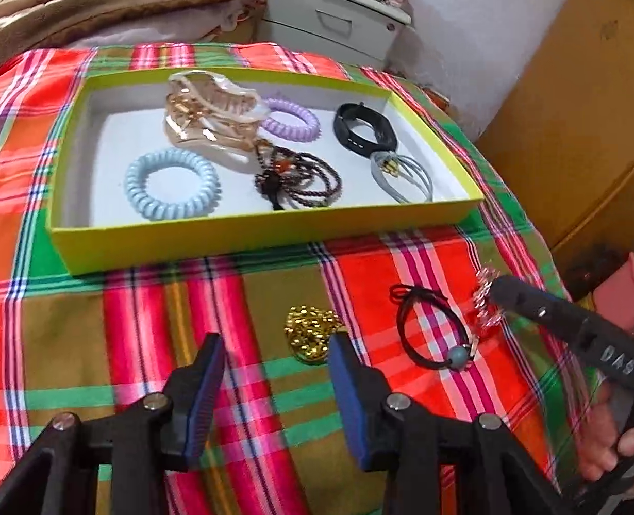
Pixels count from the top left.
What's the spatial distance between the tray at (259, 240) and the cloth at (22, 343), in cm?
about 12.5cm
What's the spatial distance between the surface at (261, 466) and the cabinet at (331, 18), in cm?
about 95.5cm
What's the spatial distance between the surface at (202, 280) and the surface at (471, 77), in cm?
about 146.7cm
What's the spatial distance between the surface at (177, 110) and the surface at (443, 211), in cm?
about 19.0cm
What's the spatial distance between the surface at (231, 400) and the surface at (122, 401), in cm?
about 4.5cm
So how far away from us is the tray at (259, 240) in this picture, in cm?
about 15.2cm
